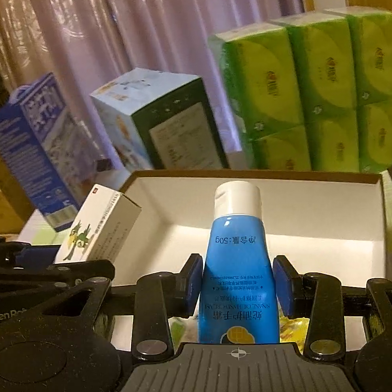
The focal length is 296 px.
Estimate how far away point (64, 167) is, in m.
0.509
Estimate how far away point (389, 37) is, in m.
0.327
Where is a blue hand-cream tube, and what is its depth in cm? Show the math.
Position in the image: (236, 265)
Endpoints: (204, 262), (270, 262)
Apparent size = 270 - 204 = 66 px
True size ≈ 3.0 cm
Depth = focal length * true size / apparent size = 296 * 3.0 / 66 = 13.5 cm
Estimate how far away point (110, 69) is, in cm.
130.3
